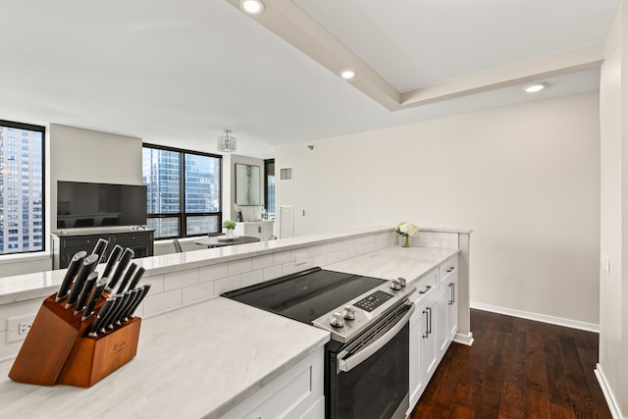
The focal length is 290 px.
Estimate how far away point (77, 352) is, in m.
0.752
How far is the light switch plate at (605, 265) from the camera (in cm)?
210.4
